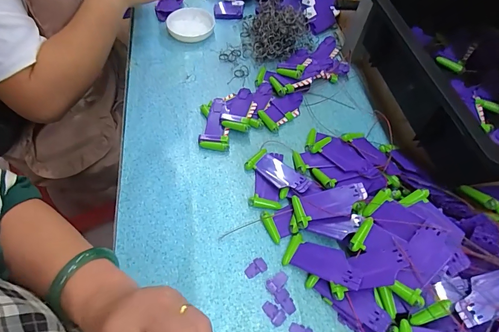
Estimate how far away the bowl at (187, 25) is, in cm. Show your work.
Edges: (166, 25), (215, 25)
Actual size ≈ 9.7 cm
Size in the image = 215 - 166 = 49 px
Focal length ≈ 320 px
Distance = focal length * actual size / size in the image = 320 * 9.7 / 49 = 63.3 cm
